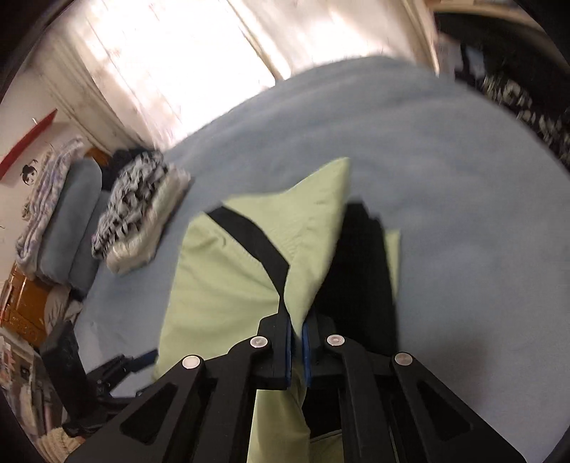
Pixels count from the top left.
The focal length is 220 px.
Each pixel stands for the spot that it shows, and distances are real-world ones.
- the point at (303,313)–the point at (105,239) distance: 56 cm.
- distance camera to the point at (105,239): 41 cm.
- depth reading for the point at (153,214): 49 cm.
